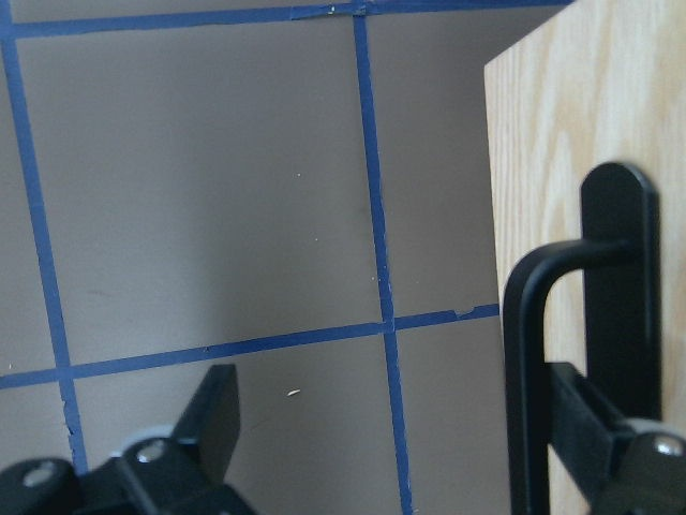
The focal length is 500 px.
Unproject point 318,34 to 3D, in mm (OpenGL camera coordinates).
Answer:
(-24, 160, -363)

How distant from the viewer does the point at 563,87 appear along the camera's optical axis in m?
0.20

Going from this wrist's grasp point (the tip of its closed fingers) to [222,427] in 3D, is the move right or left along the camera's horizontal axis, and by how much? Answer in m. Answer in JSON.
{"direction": "left", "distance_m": 0.044}

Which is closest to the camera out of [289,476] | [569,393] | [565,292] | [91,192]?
[569,393]

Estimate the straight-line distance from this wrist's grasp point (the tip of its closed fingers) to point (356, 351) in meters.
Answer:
0.23

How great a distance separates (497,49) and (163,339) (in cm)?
33.2

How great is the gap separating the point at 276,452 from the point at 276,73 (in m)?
0.28

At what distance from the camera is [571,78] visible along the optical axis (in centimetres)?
19.5

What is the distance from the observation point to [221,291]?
0.37 metres

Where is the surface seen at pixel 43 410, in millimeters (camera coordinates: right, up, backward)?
(-223, -112, -362)

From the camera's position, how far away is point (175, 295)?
367mm

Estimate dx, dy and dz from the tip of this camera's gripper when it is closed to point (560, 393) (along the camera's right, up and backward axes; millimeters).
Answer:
(43, 3, 29)

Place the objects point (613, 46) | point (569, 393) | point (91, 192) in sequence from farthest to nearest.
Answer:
point (91, 192), point (613, 46), point (569, 393)

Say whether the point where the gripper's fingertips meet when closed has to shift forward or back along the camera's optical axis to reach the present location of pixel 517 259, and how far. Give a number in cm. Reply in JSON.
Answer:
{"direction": "forward", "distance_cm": 8.1}

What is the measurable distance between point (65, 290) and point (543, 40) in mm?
340

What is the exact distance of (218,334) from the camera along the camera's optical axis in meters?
0.37

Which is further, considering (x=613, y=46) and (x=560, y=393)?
(x=613, y=46)

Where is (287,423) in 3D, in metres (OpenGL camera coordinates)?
(-0.049, -0.129, -0.388)

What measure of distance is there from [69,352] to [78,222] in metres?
0.09

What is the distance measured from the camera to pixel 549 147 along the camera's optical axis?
211 millimetres

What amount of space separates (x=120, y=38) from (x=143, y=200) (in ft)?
0.37

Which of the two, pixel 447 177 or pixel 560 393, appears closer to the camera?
pixel 560 393

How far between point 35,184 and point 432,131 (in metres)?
0.29

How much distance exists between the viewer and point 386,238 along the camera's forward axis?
384mm

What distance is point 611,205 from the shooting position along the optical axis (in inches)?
6.66

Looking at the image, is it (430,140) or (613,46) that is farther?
(430,140)

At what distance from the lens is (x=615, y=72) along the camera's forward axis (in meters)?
0.17
